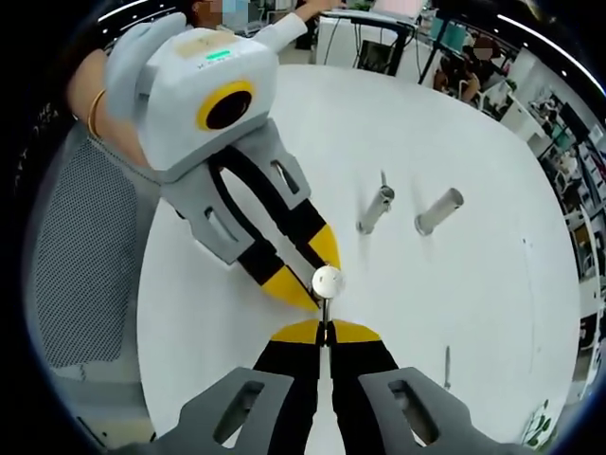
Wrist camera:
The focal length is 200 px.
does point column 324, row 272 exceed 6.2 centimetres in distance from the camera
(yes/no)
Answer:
yes
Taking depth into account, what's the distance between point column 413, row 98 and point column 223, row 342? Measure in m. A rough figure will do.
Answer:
0.54 metres
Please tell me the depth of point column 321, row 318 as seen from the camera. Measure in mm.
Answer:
158 millimetres
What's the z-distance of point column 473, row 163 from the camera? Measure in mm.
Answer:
272 millimetres
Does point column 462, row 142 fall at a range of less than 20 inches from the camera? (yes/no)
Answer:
yes
